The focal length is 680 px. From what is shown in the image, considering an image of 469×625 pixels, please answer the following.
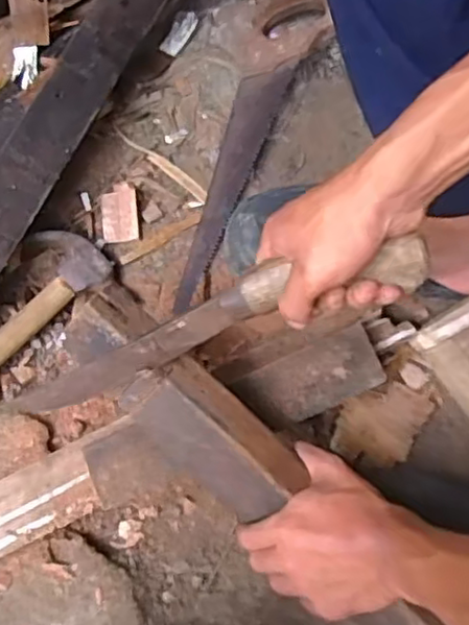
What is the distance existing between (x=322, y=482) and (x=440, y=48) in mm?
350

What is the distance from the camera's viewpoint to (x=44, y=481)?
621 mm

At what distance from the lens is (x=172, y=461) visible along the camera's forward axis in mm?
594

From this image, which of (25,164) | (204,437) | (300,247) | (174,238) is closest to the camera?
(300,247)

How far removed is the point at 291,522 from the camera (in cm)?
53.9

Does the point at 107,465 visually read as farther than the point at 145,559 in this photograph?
No

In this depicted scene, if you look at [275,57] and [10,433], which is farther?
[275,57]

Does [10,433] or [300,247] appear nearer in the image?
[300,247]

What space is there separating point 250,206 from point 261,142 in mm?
111

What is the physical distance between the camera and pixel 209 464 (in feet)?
1.892

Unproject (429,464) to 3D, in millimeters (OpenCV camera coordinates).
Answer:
(183, 143, 712)

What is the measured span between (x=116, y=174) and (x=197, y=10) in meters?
0.242

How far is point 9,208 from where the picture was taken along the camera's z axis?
25.62 inches

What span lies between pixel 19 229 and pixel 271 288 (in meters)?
0.309

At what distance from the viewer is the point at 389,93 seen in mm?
576

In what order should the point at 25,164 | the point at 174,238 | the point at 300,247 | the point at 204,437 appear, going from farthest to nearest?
the point at 174,238, the point at 25,164, the point at 204,437, the point at 300,247

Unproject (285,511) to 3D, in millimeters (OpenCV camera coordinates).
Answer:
(35, 148, 545)

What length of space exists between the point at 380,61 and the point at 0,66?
419 mm

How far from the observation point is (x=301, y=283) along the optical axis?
0.430m

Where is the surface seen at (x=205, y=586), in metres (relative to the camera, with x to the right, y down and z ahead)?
(-0.031, 0.253, 0.670)

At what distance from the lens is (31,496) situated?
0.617 meters

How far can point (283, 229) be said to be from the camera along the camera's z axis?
43.9 cm
